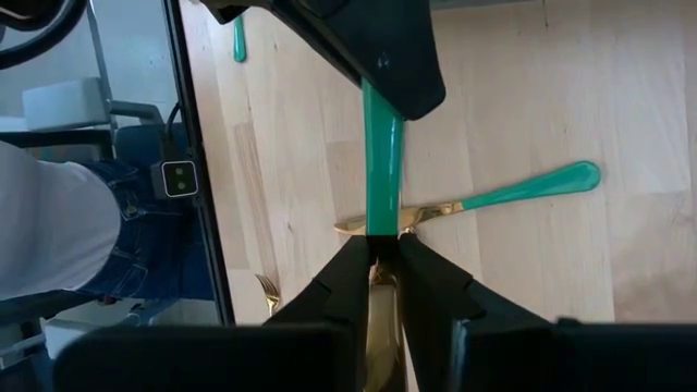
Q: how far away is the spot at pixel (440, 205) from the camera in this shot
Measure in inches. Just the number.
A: 13
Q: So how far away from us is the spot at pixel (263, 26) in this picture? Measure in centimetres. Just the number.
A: 39
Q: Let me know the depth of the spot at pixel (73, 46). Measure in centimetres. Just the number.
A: 188
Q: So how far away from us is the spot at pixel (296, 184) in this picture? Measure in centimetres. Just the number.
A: 40
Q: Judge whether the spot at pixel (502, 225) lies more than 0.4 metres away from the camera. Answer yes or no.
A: no
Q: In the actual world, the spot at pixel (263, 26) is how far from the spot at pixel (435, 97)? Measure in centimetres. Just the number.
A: 35
